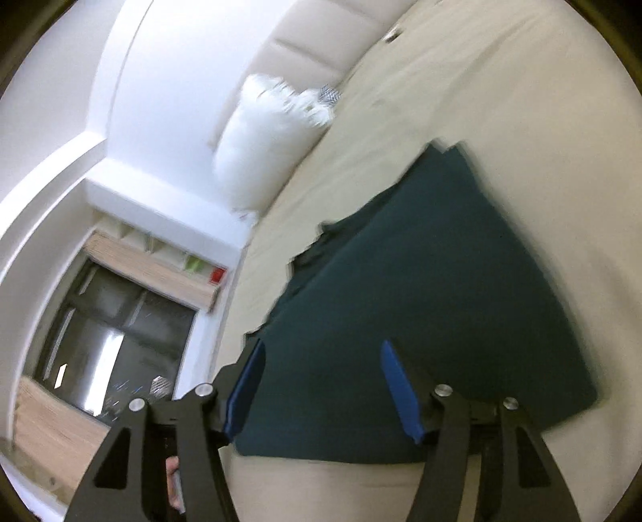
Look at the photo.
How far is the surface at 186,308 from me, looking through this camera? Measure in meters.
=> 2.268 meters
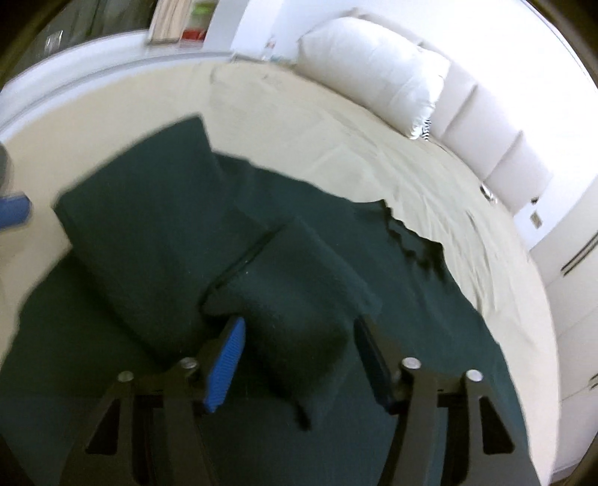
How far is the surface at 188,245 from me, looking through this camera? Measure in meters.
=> 0.135 meters
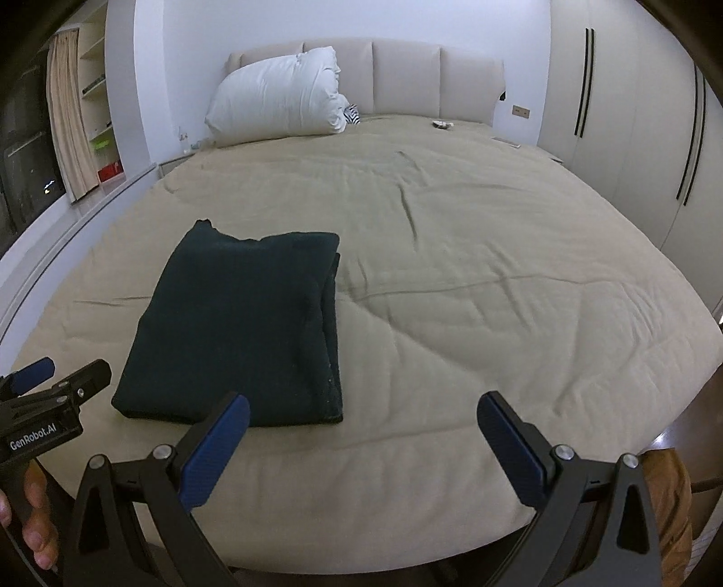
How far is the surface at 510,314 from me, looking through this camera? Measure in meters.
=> 0.324 meters
